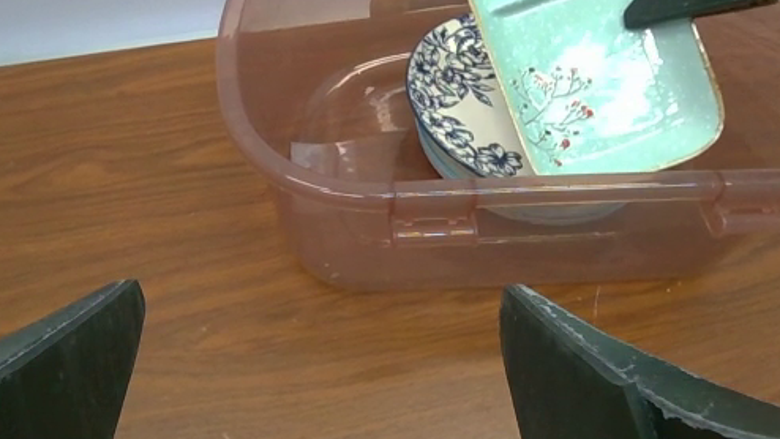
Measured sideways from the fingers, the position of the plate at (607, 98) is 18.9cm to the right.
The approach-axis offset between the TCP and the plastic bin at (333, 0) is 40.9cm.
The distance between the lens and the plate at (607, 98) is 43.2cm.
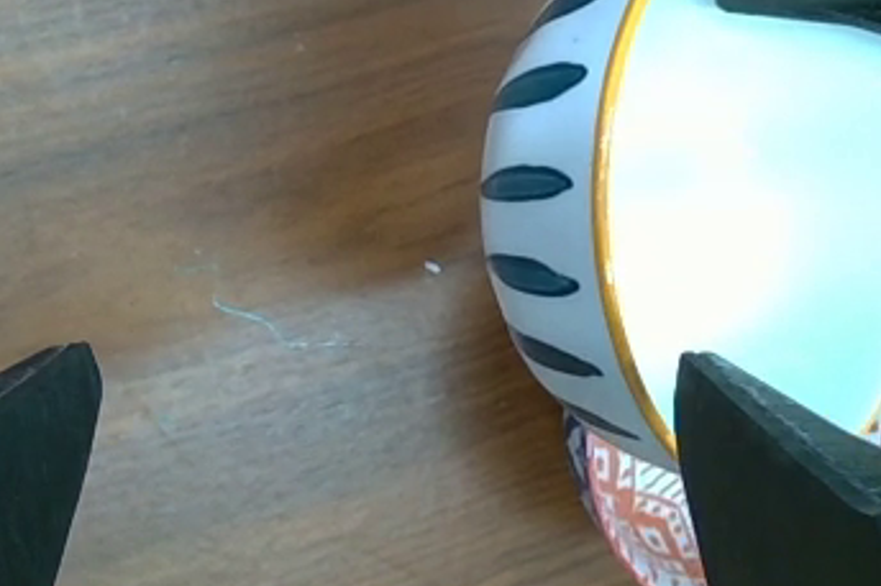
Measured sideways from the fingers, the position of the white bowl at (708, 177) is 6.9cm to the right.
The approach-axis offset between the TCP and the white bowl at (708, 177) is 7.2cm.
